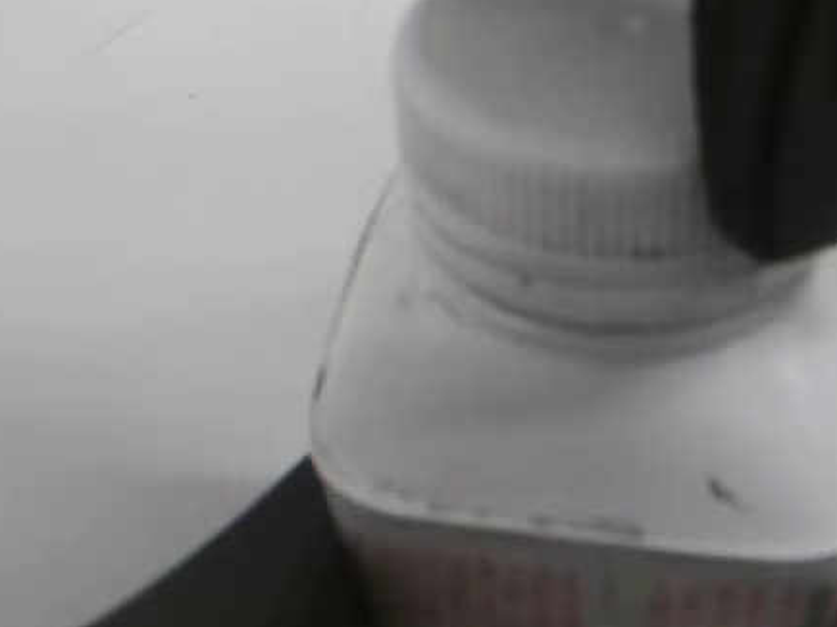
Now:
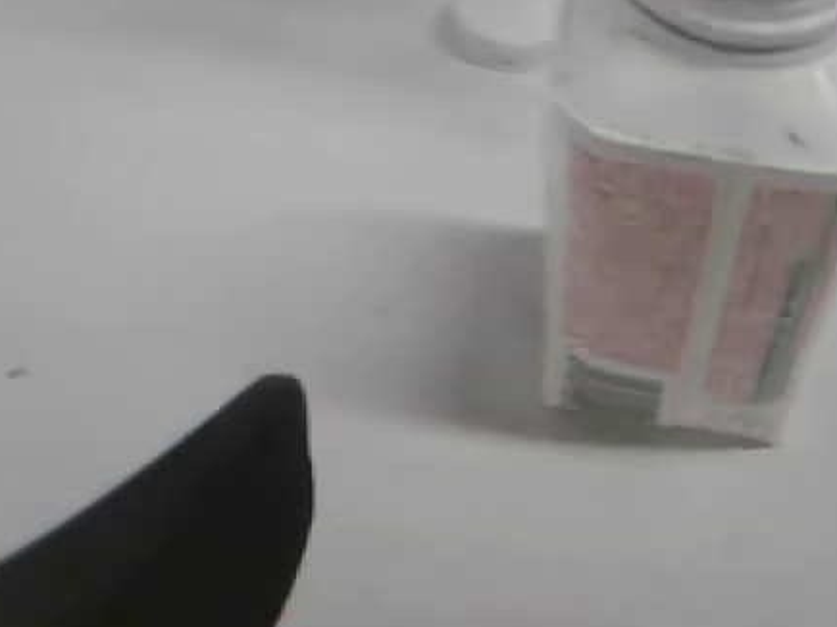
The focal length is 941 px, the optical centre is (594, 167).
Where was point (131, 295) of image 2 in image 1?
out of view
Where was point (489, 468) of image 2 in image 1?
out of view
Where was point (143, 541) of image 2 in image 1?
on the gripper
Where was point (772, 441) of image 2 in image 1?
out of view
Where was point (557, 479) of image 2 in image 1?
out of view
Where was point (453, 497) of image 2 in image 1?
out of view
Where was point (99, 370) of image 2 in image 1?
out of view
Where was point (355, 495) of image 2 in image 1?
out of view
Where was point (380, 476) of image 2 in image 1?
out of view
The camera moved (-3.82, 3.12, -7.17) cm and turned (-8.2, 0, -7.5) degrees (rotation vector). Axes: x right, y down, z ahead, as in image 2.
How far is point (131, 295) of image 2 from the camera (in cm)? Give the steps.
Match in image 1: out of view, so can't triangulate
Estimated depth ≈ 26.6 cm
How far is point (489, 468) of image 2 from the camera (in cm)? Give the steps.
Match in image 1: out of view, so can't triangulate
Estimated depth ≈ 24.3 cm
